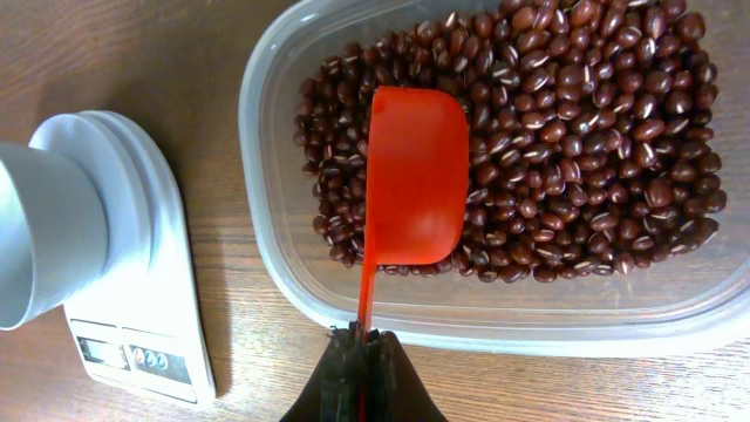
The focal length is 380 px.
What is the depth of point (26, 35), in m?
0.337
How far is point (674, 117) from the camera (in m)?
0.112
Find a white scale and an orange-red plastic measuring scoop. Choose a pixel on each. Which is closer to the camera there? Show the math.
White scale: pixel (134, 317), depth ≈ 28.1 cm
Orange-red plastic measuring scoop: pixel (417, 148), depth ≈ 10.4 cm
Comparison: 10.4 < 28.1
Closer: orange-red plastic measuring scoop
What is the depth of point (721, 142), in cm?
13.9
